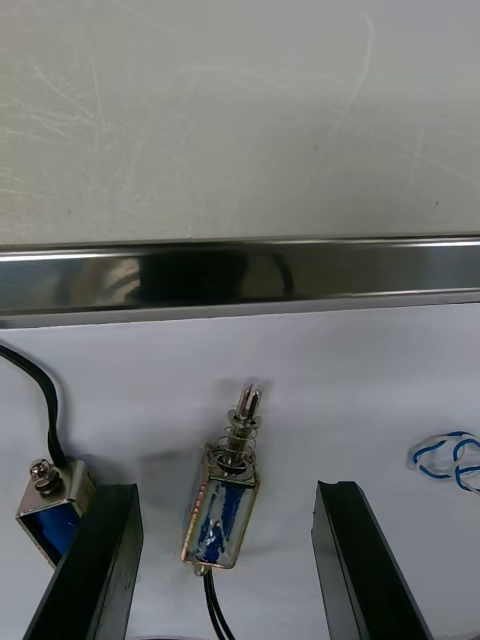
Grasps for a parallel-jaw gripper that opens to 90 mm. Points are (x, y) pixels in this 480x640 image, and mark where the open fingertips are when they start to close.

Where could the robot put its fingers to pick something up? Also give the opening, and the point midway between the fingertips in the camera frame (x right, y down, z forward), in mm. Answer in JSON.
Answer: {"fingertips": [[157, 471], [279, 497]], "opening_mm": 39, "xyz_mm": [-3, 52, 116]}

